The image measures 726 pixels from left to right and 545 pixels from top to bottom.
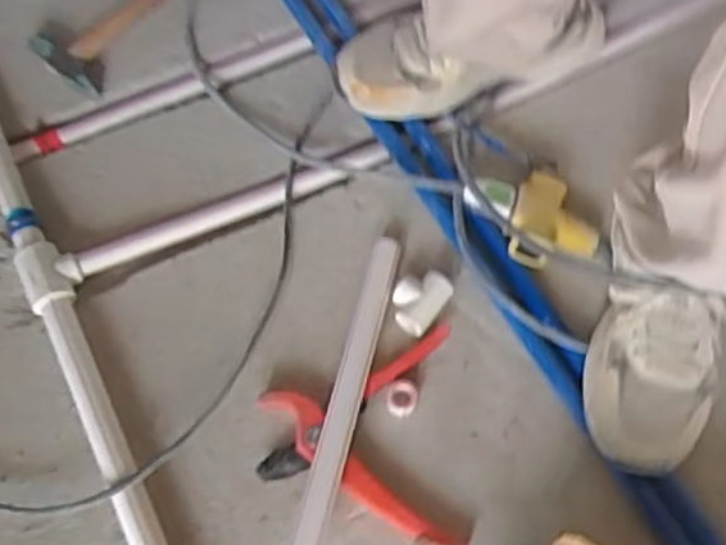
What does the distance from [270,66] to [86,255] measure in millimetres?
285

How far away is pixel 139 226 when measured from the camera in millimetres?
851

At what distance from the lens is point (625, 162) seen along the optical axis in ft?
2.85

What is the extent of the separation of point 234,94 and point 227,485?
0.41 meters

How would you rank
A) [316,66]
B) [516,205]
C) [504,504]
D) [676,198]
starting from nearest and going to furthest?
[676,198] → [504,504] → [516,205] → [316,66]

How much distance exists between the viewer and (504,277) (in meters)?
0.79

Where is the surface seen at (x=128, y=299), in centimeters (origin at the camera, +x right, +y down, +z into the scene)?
(-21.4, 2.3, 80.7)

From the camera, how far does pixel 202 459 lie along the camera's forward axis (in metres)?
0.73

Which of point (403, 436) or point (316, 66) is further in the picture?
point (316, 66)

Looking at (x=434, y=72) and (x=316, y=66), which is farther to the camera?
(x=316, y=66)

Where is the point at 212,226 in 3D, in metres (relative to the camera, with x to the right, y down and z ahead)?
(-0.148, -0.047, 0.853)

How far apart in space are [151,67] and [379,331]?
1.292 feet

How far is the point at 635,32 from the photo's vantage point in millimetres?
1027

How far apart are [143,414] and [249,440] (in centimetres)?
9.3

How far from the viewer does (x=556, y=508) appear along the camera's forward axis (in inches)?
27.63

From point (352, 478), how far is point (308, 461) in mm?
41

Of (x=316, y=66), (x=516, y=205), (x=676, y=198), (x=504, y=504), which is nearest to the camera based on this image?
(x=676, y=198)

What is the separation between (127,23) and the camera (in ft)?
3.03

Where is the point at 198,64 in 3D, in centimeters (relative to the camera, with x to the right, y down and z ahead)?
(-17.9, -22.8, 92.5)

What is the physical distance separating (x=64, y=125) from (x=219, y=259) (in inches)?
9.08

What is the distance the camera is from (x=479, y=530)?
712 mm

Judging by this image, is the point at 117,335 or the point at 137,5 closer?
the point at 117,335

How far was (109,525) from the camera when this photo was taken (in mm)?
719
